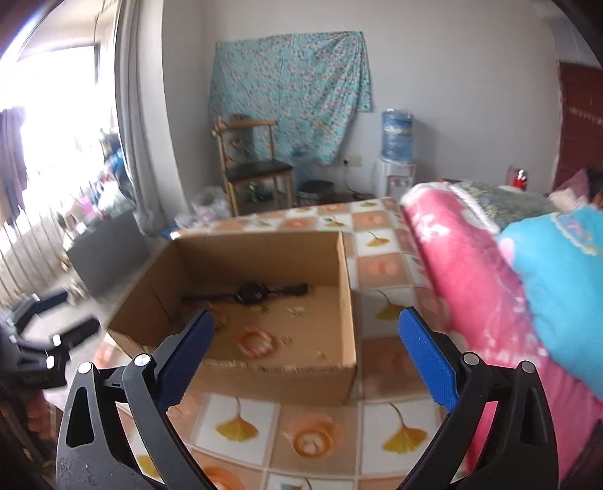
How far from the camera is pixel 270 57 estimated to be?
4.294 ft

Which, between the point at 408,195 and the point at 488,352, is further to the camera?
the point at 408,195

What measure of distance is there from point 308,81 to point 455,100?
1152mm

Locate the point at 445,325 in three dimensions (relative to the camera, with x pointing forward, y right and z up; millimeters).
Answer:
(310, 220, -127)

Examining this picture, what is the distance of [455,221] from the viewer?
1.492 ft

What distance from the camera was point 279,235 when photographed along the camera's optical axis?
333mm

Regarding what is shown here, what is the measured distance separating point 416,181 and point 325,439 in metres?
1.892

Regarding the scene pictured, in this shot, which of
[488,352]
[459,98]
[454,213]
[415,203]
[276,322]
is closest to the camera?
[488,352]

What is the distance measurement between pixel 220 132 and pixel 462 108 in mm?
1792

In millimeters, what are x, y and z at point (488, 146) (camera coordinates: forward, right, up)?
(1369, 1505, 844)

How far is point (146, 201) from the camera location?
54.57 inches

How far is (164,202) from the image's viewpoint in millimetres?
1507

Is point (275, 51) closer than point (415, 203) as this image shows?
No

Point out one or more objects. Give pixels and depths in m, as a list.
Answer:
- pink quilt (464,263): 0.361 m
- tabletop (241,418): 0.215 m

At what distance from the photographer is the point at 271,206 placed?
5.808 feet

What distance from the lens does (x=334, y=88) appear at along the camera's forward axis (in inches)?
55.86

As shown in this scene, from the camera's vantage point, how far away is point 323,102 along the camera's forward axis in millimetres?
1496

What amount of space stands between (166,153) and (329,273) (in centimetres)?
154.0
